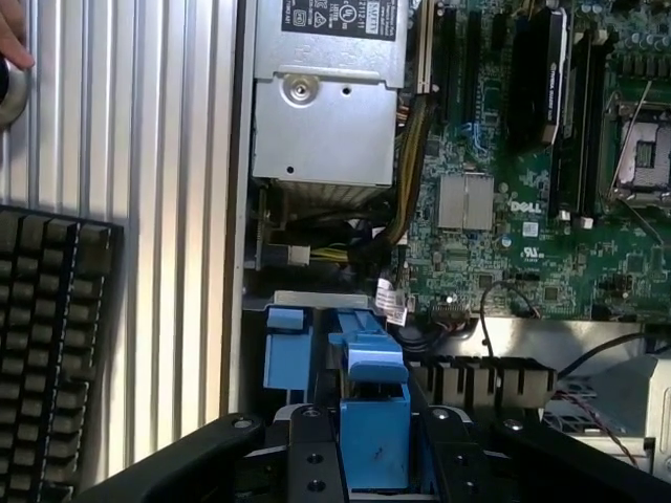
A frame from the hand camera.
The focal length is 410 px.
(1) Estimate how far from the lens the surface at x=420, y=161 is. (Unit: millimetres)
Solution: The surface at x=420, y=161 sits about 254 mm away.
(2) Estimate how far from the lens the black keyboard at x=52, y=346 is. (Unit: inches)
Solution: The camera is 12.3 in from the black keyboard at x=52, y=346.
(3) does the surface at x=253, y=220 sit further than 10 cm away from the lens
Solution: Yes.
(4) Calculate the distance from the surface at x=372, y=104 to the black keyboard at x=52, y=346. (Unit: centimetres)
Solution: Around 29.8 cm, point to point.
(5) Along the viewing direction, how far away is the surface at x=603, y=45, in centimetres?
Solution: 32.5 cm, roughly.
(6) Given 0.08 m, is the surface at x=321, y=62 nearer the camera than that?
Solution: No.
